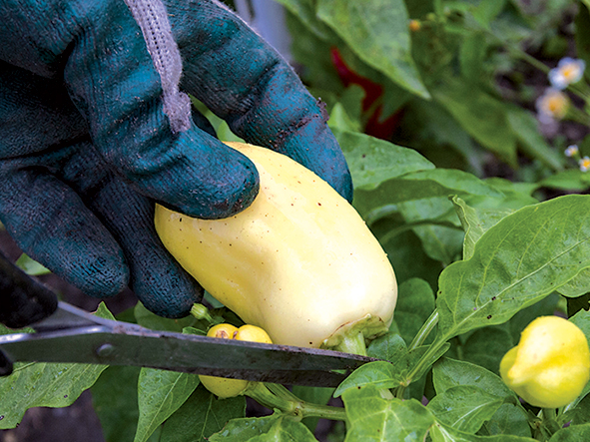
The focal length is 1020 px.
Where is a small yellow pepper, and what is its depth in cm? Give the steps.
Location: (548, 363)
Edges: (524, 399), (574, 325)
Size in the image = sqrt((574 - 524)^2 + (399 - 325)^2) = 89 px
Physical size ≈ 2.5 cm
Distance = focal length * physical size / size in the image = 1020 * 2.5 / 89 = 28.7 cm
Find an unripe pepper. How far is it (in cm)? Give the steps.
Location: (289, 258)
Edges: (157, 207), (392, 308)
Size in the image = sqrt((392 - 157)^2 + (308 - 207)^2) = 256 px
Physical size ≈ 8.5 cm
Distance = focal length * physical size / size in the image = 1020 * 8.5 / 256 = 33.9 cm
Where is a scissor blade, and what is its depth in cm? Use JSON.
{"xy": [183, 354], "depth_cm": 29.5}
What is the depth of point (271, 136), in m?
0.386
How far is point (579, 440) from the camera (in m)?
0.307
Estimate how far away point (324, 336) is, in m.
0.334
